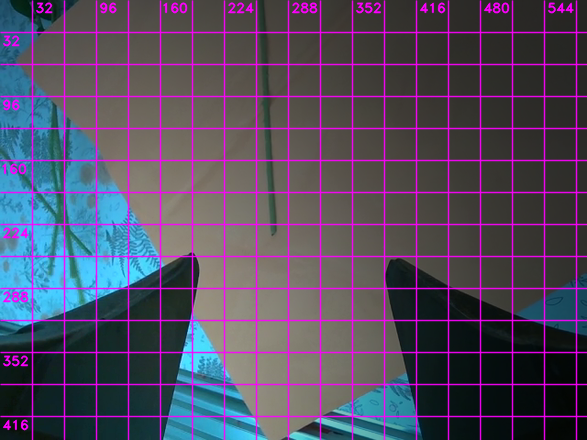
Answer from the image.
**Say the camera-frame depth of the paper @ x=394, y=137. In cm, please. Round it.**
31 centimetres.

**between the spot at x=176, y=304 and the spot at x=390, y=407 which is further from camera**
The spot at x=390, y=407.

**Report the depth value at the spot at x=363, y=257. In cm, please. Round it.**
32 centimetres.

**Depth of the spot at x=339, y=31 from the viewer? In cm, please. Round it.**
32 centimetres.

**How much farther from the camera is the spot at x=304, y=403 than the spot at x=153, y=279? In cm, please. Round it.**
25 centimetres.

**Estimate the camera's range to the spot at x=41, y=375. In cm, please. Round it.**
6 centimetres.

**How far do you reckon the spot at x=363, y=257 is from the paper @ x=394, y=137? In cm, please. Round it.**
11 centimetres.

